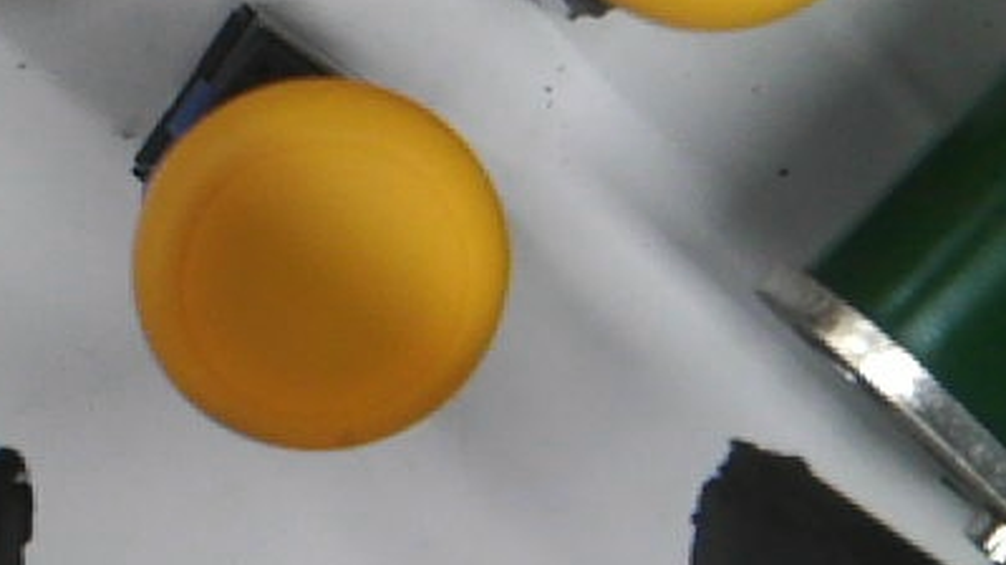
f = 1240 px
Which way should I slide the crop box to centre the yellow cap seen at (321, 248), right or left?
Left.

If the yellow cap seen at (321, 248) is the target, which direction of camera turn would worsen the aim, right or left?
Right.

